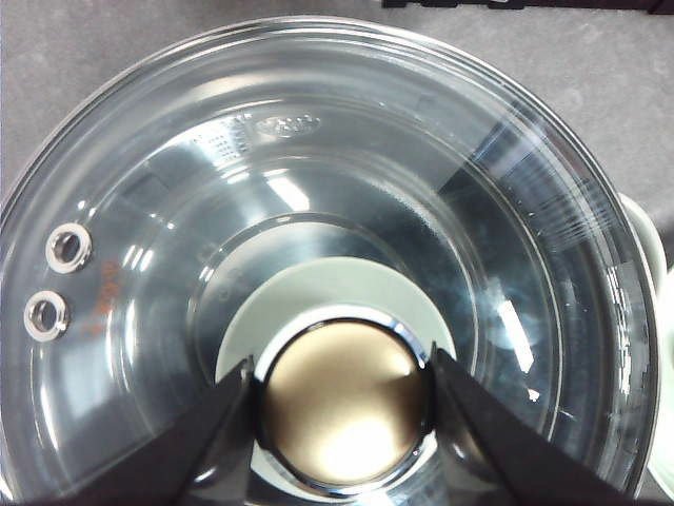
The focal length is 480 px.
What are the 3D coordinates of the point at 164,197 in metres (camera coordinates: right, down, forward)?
(-0.073, -0.021, 0.188)

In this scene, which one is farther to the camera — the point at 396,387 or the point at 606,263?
the point at 606,263

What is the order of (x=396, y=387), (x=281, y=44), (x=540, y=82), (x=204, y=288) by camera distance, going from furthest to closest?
(x=540, y=82) > (x=204, y=288) > (x=281, y=44) > (x=396, y=387)

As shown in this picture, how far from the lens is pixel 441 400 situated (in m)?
0.103

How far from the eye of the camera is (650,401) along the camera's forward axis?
16.8 centimetres

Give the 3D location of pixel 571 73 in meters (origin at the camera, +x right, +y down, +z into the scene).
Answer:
(0.151, -0.122, 0.329)

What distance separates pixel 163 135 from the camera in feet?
0.575

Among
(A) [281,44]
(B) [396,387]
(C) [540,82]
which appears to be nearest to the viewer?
(B) [396,387]

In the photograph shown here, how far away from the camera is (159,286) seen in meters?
0.229

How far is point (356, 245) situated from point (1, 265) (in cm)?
16.6

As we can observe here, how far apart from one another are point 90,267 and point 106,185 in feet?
0.101

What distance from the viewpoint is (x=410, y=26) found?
32.3 centimetres

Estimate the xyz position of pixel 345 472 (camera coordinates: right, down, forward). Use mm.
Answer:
(-1, 47, 102)

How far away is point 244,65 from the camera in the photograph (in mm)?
173

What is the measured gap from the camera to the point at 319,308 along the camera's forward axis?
0.109 metres

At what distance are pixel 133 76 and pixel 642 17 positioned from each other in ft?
1.115

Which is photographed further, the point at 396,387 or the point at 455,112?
the point at 455,112

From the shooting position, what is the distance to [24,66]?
12.04 inches

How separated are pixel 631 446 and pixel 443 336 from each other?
87 millimetres

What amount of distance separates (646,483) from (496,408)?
12.16 inches

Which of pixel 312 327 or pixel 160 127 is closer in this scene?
pixel 312 327

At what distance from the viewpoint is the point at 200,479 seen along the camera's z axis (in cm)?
7.9

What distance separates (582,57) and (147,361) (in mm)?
331
